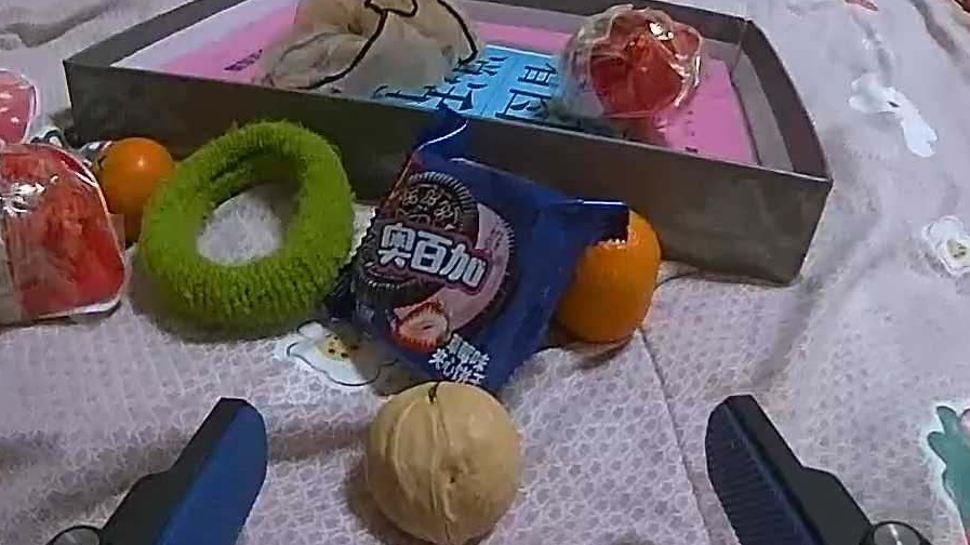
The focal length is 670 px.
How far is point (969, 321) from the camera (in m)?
0.199
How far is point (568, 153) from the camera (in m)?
0.203
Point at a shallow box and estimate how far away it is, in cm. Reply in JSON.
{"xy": [734, 199], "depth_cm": 19.8}
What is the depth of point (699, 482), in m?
0.144
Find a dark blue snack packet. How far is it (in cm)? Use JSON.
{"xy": [457, 273], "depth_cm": 15.9}
